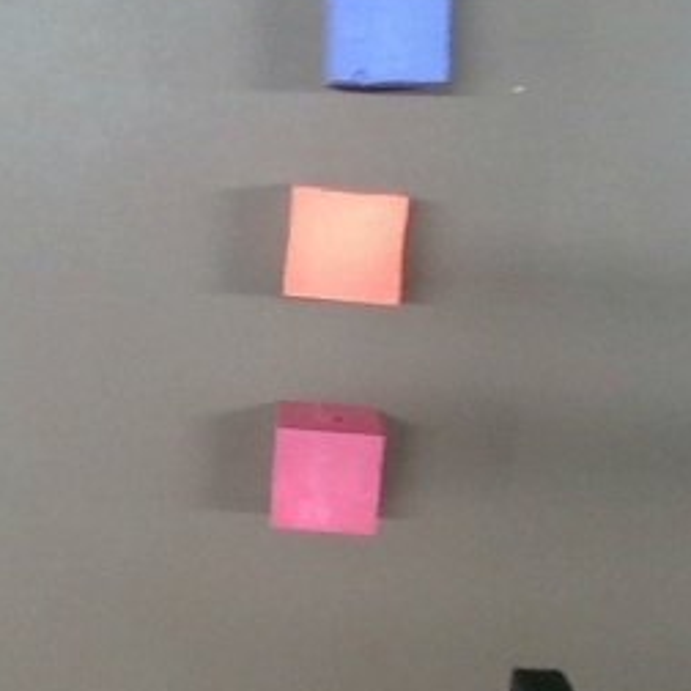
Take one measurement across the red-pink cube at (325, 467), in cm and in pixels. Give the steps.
Actual size ≈ 5.8 cm
Opposite edges: (276, 464), (379, 472)
Size in pixels = √((379 − 276)² + (472 − 464)²) = 103 px
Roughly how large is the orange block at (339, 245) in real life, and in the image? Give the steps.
Actual size ≈ 6.1 cm
Opposite edges: (289, 241), (401, 250)
Size in pixels = √((401 − 289)² + (250 − 241)²) = 112 px
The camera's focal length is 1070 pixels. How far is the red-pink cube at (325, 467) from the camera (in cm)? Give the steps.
Distance from the camera = focal length × actual size ÷ size in pixels = 1070 × 5.8 ÷ 103 = 60.3 cm
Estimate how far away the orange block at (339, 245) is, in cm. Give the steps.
Distance from the camera = focal length × actual size ÷ size in pixels = 1070 × 6.1 ÷ 112 = 58.3 cm
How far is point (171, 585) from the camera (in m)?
0.674
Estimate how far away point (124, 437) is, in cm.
65.7
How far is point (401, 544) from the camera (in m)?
0.667
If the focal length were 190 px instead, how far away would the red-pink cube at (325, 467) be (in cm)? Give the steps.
Distance from the camera = focal length × actual size ÷ size in pixels = 190 × 5.8 ÷ 103 = 10.7 cm
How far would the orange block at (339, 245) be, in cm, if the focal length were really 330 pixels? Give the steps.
Distance from the camera = focal length × actual size ÷ size in pixels = 330 × 6.1 ÷ 112 = 18.0 cm
